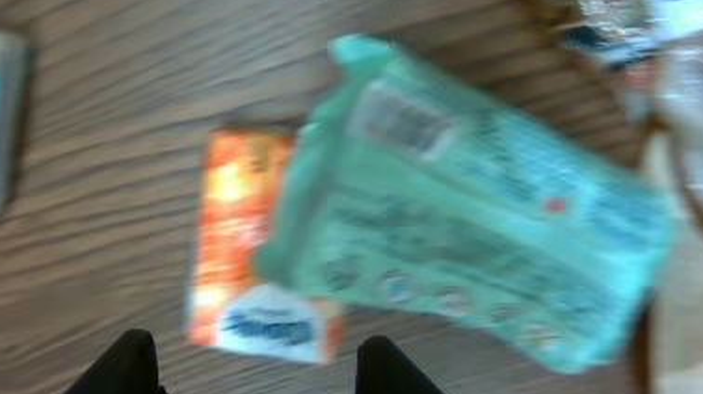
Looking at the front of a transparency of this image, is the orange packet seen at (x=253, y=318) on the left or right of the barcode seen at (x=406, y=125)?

left

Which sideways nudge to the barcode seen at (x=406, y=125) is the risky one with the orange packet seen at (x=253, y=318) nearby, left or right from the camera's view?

left

